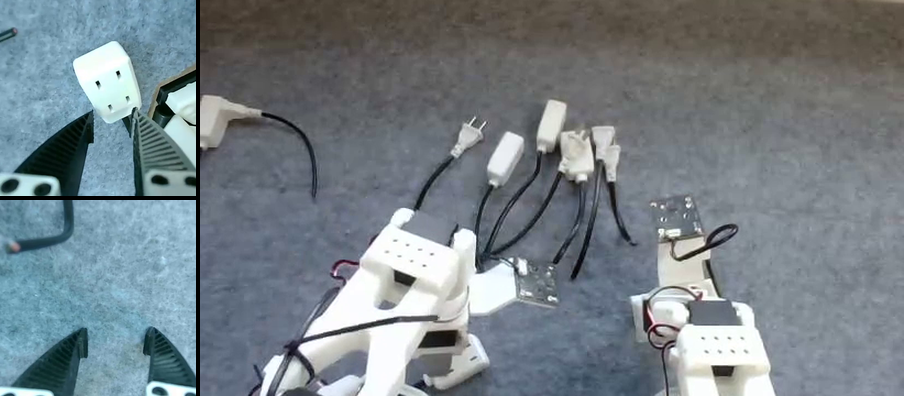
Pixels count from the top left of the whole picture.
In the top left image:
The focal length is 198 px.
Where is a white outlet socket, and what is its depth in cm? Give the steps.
Position in the image: (106, 81)
Opposite edges: (86, 94), (133, 71)
Size in the image = √((133 - 86)² + (94 - 71)²) = 52 px
Physical size ≈ 3.0 cm
Depth = focal length · physical size / size in the image = 198 · 3.0 / 52 = 11.4 cm
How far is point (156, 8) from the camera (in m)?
0.115
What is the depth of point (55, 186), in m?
0.071
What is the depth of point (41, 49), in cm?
11.2
